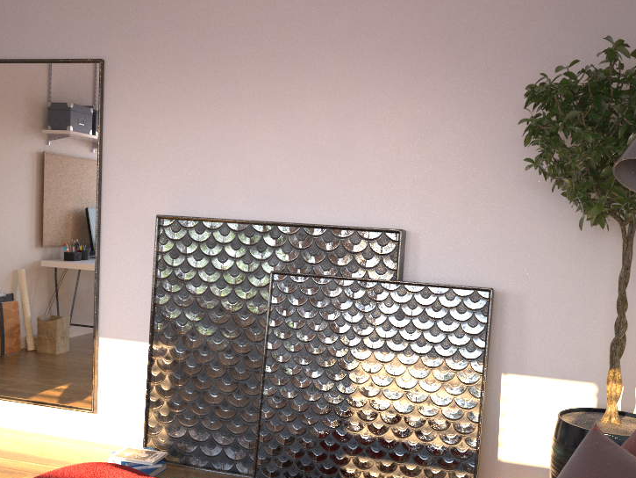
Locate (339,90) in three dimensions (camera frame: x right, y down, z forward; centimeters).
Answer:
(10, -69, 370)

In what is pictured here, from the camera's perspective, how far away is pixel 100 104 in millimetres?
4042

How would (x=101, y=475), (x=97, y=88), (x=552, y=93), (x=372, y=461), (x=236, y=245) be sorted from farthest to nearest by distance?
(x=97, y=88), (x=236, y=245), (x=372, y=461), (x=552, y=93), (x=101, y=475)

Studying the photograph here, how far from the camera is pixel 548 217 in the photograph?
11.3 ft

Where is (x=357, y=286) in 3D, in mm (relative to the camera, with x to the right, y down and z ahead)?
(180, 214, 3526)

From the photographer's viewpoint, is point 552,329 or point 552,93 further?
point 552,329

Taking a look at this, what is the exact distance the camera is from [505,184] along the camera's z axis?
11.4ft

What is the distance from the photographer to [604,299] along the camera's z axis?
337 cm

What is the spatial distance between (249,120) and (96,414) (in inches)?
69.7

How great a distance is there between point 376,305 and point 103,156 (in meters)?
1.66

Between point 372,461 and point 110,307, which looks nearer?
point 372,461

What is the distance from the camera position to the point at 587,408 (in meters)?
3.23

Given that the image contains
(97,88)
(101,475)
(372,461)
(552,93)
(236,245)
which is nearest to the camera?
(101,475)

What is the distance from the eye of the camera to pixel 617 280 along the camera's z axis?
11.0 ft

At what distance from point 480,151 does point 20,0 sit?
255cm

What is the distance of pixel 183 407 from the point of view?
3833 mm

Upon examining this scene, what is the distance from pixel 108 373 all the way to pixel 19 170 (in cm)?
119

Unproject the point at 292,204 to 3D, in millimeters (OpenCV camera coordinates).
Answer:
(-123, -166, 3779)

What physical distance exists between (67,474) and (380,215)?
2079 millimetres

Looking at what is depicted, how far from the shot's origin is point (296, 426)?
11.6 feet

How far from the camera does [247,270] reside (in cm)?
376

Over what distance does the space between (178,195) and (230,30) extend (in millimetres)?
847

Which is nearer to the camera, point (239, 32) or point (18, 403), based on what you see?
point (239, 32)
